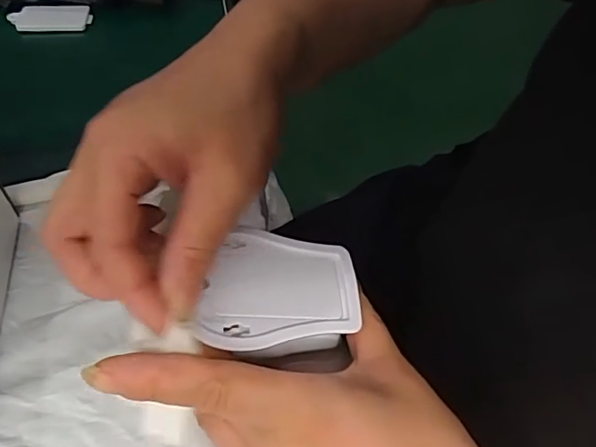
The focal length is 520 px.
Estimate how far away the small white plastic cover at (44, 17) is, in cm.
45.8
